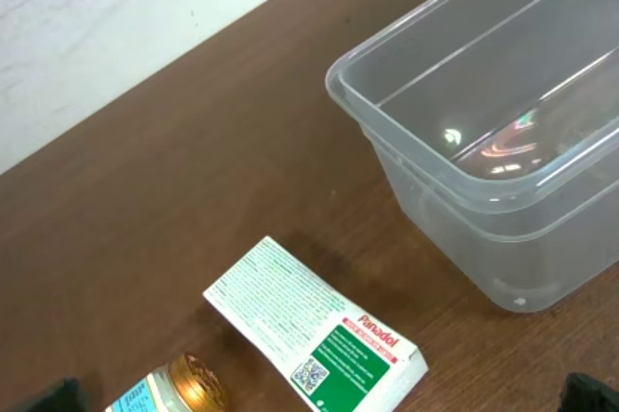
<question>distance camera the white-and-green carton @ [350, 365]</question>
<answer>roughly 21.2 cm</answer>
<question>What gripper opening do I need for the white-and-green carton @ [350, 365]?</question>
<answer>roughly 4.6 cm</answer>
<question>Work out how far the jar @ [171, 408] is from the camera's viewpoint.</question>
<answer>roughly 22.3 cm</answer>
